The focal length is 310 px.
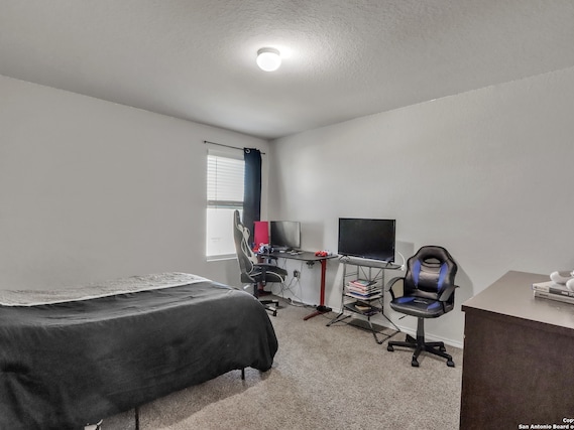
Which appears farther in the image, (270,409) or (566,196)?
(566,196)

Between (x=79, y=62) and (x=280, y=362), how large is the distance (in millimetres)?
3049

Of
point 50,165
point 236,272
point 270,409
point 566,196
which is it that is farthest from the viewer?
point 236,272

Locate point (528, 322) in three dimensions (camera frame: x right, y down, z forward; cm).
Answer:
(97, 44, 125)

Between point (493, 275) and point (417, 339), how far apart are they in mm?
932

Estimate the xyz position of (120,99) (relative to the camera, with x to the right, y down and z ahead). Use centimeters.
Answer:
(-181, -126, 330)

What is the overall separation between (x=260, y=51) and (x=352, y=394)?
262cm

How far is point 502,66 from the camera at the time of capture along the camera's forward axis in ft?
8.23

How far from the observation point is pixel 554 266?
2582mm

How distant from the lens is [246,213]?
4.71 m

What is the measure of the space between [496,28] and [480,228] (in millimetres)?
1720

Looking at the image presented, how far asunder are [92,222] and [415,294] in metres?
3.50

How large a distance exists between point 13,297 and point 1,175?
1357mm

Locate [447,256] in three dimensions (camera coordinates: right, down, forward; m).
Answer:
(1.55, 0.40, 2.99)

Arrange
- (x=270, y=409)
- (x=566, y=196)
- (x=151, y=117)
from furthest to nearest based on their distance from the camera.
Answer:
1. (x=151, y=117)
2. (x=566, y=196)
3. (x=270, y=409)

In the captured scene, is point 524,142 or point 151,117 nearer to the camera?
point 524,142

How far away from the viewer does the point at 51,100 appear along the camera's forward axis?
9.87ft

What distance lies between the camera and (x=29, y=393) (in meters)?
1.48

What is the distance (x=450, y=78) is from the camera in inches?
107

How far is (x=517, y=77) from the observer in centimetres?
269

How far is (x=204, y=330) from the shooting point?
6.89 feet

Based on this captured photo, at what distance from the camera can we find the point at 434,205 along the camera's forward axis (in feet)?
10.7

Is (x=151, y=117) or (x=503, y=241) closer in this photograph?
(x=503, y=241)
